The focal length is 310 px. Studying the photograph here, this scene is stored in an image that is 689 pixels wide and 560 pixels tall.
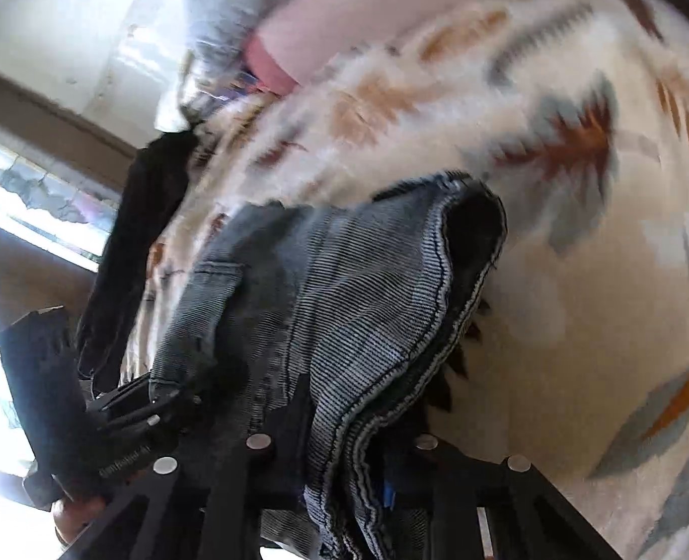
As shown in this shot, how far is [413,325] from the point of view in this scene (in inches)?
3.98

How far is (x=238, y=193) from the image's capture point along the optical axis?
467 millimetres

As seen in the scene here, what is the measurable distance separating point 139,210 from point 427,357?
2.510 feet

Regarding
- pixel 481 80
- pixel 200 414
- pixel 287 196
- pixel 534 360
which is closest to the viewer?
pixel 534 360

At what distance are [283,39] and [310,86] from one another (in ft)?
0.51

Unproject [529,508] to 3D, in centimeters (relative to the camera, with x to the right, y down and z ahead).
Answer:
(4.4, 5.3, 4.8)

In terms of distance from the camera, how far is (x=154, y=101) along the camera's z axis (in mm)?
951

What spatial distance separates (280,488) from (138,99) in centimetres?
144.7

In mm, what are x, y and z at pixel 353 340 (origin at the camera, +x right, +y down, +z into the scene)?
(3, 22, 111)

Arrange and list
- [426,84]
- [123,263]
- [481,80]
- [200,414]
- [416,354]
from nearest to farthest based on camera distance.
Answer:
[416,354] → [200,414] → [481,80] → [426,84] → [123,263]

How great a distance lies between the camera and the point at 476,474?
6.4 cm

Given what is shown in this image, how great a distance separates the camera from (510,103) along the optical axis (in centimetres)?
20.4

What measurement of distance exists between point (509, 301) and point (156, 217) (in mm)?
769

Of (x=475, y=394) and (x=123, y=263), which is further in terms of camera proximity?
(x=123, y=263)

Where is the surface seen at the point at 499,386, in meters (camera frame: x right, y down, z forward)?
(0.079, 0.053, 0.138)

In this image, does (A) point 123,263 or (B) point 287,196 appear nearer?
(B) point 287,196

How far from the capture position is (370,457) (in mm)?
86

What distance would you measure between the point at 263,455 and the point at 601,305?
16.3cm

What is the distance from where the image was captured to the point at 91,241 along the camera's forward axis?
0.95 m

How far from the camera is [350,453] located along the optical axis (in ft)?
0.27

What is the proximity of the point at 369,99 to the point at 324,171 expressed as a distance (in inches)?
4.60

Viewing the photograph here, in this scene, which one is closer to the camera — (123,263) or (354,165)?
(354,165)

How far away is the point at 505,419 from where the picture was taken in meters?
0.13
